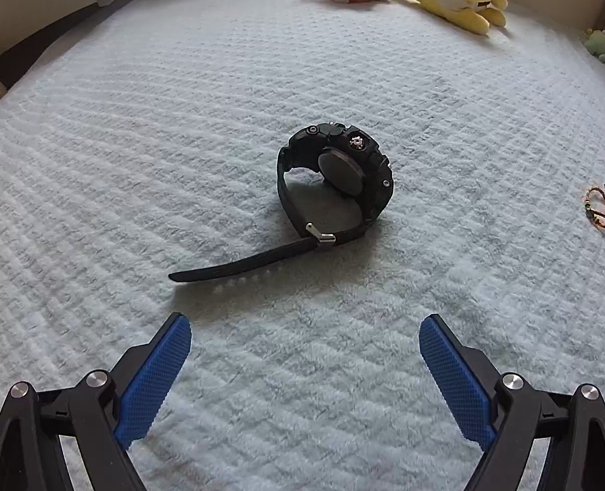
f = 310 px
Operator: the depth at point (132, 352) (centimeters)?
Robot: 8.4 cm or so.
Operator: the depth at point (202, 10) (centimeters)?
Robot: 40.7 cm or so.
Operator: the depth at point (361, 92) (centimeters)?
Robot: 25.5 cm or so.
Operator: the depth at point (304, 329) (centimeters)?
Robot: 15.1 cm or so.
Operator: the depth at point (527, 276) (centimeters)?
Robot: 16.2 cm or so.
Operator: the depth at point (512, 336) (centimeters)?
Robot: 14.2 cm or so.
